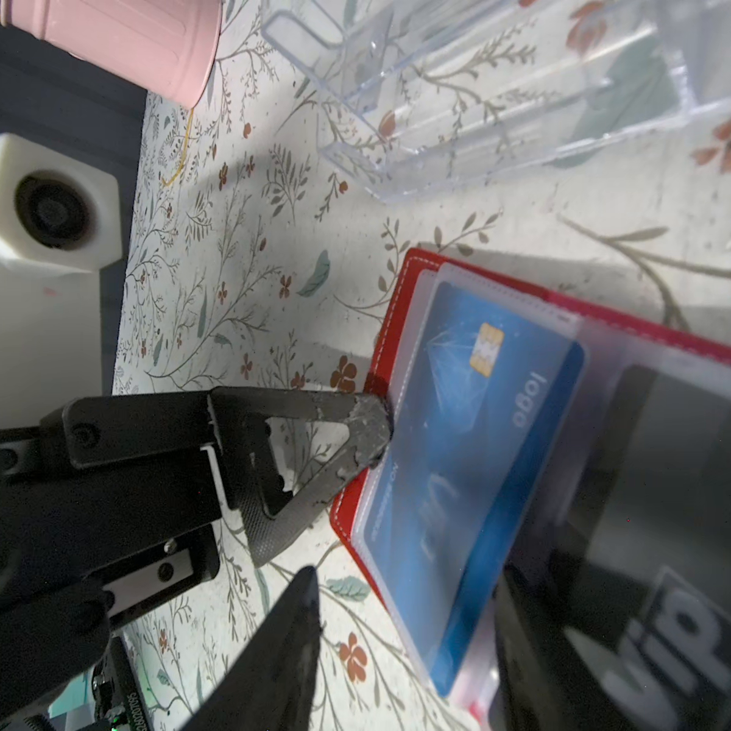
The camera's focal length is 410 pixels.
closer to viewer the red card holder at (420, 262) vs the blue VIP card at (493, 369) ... blue VIP card
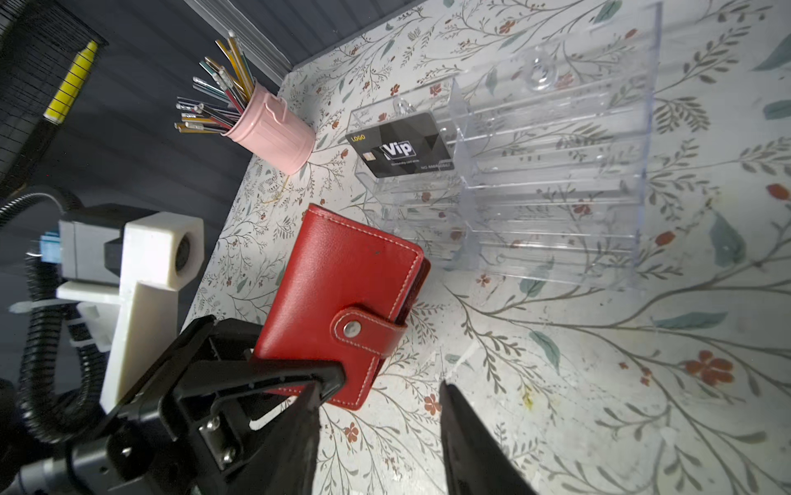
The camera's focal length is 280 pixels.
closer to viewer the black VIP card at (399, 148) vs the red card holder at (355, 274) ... red card holder
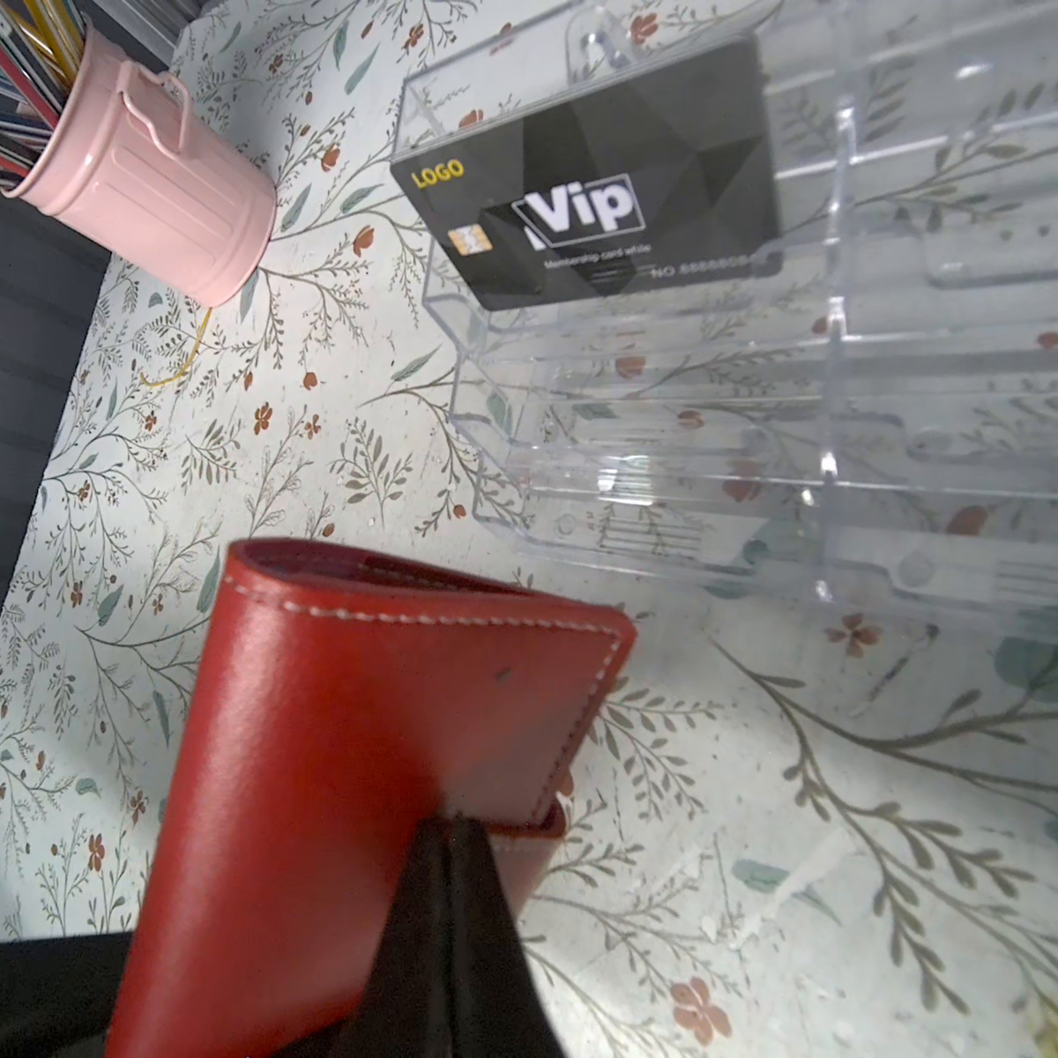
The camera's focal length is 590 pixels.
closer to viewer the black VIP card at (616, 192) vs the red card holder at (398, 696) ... red card holder
